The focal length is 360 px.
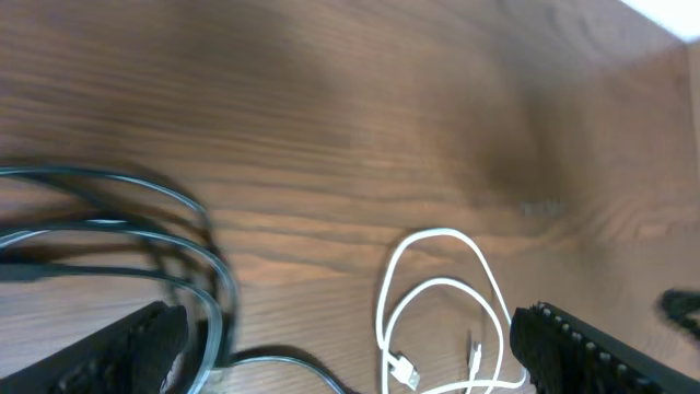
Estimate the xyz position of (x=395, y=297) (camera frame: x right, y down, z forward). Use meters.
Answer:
(0.032, 0.075, 0.266)

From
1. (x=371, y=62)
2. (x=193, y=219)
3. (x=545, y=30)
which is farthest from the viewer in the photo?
(x=545, y=30)

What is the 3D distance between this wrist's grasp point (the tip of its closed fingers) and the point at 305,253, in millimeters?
139

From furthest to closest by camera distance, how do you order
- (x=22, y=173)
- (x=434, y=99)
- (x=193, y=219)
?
(x=434, y=99)
(x=193, y=219)
(x=22, y=173)

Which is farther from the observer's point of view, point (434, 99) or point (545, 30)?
point (545, 30)

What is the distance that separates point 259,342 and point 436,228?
0.161m

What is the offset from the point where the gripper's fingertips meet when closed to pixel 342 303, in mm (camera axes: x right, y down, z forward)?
(-6, 39, 148)

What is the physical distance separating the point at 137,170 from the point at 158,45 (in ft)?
0.229

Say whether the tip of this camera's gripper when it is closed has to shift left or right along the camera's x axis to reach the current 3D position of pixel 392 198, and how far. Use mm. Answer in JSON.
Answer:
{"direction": "right", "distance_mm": 31}

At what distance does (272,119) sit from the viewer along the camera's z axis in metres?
0.225

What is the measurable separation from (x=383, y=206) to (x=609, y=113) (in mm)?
401

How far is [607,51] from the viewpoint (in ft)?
1.574

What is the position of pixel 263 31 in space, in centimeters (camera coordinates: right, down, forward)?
(-5.7, -10.6, 22.5)

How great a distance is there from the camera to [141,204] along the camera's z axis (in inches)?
7.26

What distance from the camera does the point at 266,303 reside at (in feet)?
0.707

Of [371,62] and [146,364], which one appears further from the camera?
[371,62]

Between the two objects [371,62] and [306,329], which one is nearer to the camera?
[306,329]

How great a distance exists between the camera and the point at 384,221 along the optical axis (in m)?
0.266

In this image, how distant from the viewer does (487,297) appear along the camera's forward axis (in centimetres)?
32.0

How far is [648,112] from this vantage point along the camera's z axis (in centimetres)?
53.8

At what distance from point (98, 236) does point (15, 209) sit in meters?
0.034

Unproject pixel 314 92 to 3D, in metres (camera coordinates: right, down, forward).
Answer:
(-0.026, -0.071, 0.241)

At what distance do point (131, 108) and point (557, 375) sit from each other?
0.695 ft

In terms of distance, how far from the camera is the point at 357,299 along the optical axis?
0.817 ft

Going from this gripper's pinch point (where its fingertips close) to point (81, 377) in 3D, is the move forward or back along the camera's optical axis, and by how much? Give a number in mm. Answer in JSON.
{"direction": "back", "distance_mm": 32}

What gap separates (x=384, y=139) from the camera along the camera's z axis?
0.887 feet

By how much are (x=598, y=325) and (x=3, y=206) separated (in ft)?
1.779
